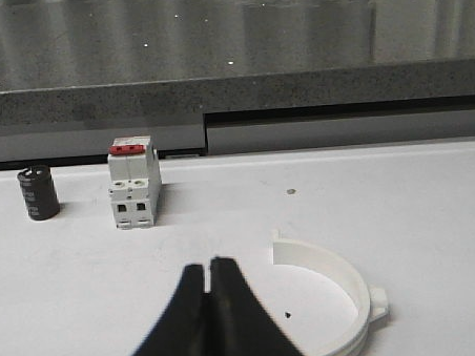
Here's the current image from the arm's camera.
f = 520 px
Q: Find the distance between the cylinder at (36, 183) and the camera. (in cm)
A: 48.7 cm
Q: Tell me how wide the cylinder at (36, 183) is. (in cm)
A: 2.7 cm
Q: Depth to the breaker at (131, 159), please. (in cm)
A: 46.2 cm
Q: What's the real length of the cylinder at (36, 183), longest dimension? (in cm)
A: 5.2 cm
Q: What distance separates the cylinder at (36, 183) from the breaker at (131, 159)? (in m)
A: 0.099 m
